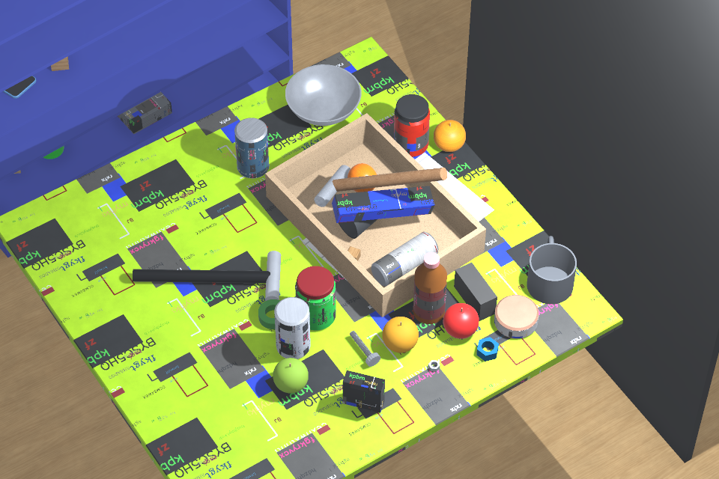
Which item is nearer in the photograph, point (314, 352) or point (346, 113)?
point (314, 352)

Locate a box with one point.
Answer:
(363, 391)

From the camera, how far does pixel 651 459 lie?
4708mm

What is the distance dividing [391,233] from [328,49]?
145.7 centimetres

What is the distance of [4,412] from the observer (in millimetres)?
4779

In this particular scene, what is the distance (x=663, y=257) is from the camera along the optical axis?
14.218ft

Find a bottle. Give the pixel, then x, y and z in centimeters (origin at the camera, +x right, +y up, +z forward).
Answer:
(430, 290), at (13.5, -9.6, 388.7)

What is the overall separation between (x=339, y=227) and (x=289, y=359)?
37.2cm

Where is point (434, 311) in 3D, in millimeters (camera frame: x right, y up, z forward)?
(144, -139, 3946)

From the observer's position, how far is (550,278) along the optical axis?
159.06 inches

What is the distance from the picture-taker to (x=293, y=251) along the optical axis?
4084 mm

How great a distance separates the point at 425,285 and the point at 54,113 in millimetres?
1423

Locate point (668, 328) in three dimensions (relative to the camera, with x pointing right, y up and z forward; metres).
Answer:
(0.675, -0.195, 4.466)

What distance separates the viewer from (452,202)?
406.4 cm

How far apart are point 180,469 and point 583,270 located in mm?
1303

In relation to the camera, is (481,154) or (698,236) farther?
(481,154)

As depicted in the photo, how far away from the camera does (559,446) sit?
4.727 meters

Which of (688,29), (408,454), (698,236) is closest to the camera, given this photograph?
(688,29)

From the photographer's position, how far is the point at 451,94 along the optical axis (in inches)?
211.56
